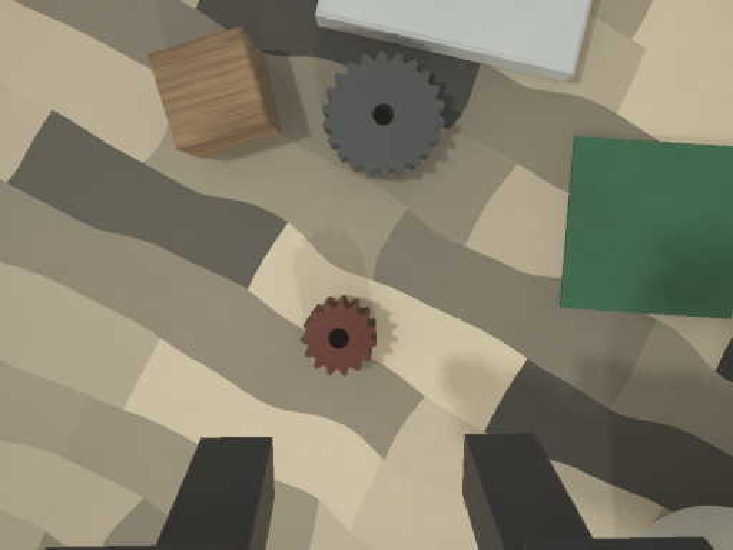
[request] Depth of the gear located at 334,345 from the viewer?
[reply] The camera is 253 millimetres from the gear located at 334,345.
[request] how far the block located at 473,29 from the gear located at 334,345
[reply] About 120 millimetres apart.
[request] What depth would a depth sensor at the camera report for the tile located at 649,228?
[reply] It's about 264 millimetres away.
